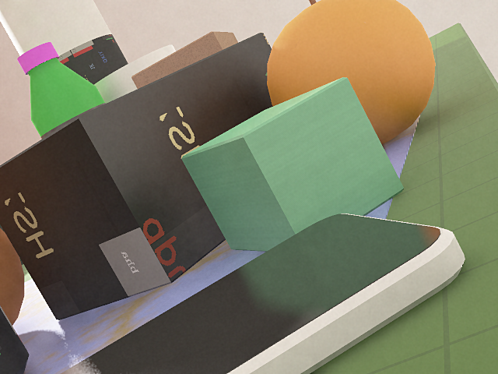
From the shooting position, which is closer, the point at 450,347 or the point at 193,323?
the point at 450,347

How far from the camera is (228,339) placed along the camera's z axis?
0.503ft

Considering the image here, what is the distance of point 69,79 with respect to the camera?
1.946 ft

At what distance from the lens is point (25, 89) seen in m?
4.22

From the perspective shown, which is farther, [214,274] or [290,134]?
[214,274]

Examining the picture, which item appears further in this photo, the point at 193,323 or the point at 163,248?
the point at 163,248

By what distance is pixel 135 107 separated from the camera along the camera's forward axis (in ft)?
0.96

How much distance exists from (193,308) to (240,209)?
62mm

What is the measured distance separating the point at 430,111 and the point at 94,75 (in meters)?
0.43

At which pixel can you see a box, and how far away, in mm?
[128,184], 279 mm

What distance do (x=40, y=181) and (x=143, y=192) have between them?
45 millimetres

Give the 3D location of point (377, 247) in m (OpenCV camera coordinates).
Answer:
(0.027, 0.013, 0.161)

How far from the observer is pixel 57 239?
307 mm

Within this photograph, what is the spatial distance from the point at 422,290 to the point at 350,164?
8.9cm

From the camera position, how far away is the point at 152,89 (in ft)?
0.99

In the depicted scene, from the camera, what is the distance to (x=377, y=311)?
13.9cm

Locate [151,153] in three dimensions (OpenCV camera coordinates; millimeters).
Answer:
(-37, -13, 292)

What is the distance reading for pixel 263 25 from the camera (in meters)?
3.84
